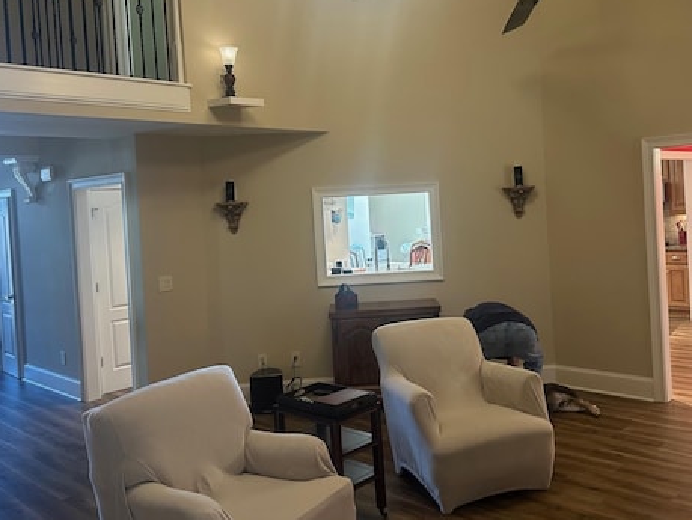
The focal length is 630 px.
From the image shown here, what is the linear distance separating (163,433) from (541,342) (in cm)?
376

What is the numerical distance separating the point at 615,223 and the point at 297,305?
2.83 meters

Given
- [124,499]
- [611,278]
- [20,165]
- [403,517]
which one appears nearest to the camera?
[124,499]

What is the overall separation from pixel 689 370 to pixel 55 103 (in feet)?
18.8

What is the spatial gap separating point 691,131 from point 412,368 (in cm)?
283

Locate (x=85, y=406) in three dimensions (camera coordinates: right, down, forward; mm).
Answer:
(-2363, 1320, 5988)

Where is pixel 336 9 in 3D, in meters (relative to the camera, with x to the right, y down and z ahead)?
(-0.08, -2.20, 5.45)

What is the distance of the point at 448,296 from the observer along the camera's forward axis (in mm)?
5695

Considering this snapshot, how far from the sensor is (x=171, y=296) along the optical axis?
17.9ft

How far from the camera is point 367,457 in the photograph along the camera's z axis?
4241mm

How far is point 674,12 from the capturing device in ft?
15.0

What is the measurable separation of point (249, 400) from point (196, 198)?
1820 mm

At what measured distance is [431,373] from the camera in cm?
392

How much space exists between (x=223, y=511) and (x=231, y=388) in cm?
76

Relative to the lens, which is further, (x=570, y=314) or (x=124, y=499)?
(x=570, y=314)

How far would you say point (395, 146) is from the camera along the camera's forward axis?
5626mm

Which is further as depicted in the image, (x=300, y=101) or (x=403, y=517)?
(x=300, y=101)

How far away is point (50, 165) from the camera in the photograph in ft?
20.2

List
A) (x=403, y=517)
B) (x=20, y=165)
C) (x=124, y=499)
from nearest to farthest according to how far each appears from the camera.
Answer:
(x=124, y=499)
(x=403, y=517)
(x=20, y=165)

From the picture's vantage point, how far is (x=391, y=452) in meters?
4.37

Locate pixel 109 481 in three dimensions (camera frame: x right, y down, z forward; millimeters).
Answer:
(-958, 896, 2692)

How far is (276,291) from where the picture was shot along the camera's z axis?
18.9 feet

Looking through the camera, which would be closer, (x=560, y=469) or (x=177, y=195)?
(x=560, y=469)
